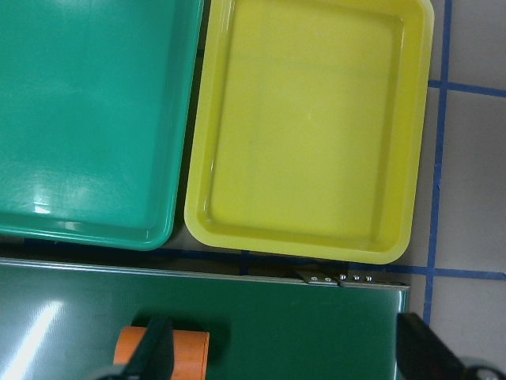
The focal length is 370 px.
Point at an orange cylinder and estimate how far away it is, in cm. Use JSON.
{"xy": [190, 343], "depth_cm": 34.6}
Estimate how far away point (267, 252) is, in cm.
44.0
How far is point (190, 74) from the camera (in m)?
0.409
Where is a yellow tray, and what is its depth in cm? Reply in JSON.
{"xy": [308, 138], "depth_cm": 44.6}
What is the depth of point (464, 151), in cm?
47.0
